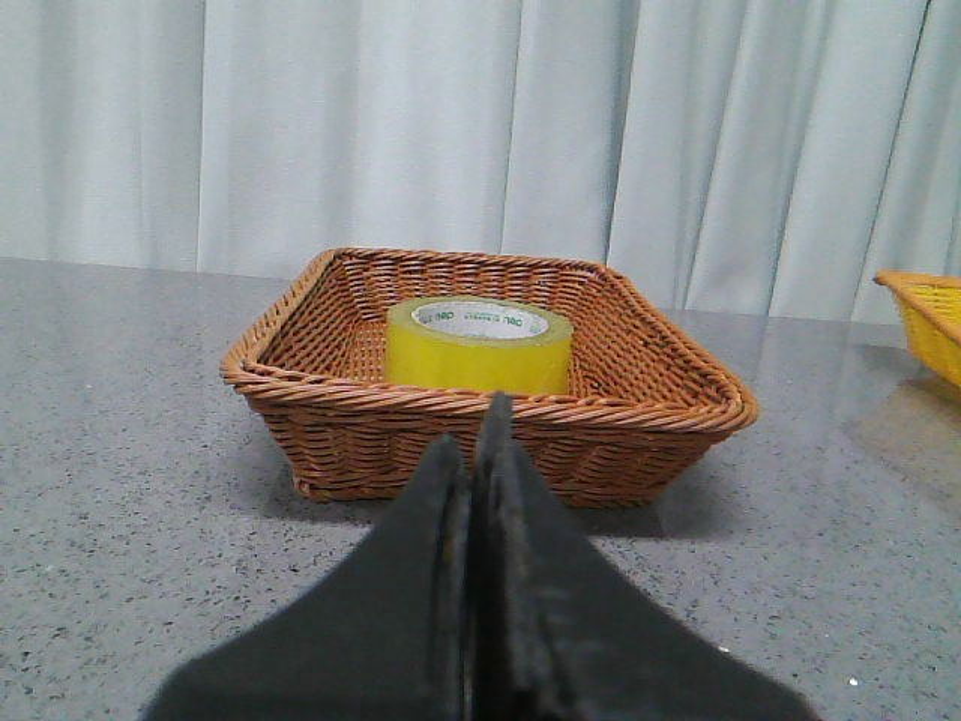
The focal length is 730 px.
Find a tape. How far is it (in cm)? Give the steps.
Location: (452, 341)
Edges: (386, 337), (570, 350)
Size in the image = sqrt((570 - 386)^2 + (350 - 337)^2) = 184 px
Actual size ≈ 10.5 cm
Depth = focal length * actual size / size in the image = 730 * 10.5 / 184 = 41.7 cm
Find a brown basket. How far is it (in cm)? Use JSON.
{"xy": [649, 404], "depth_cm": 31.9}
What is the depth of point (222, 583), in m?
0.282
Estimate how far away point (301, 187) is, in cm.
76.4
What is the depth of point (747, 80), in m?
0.750
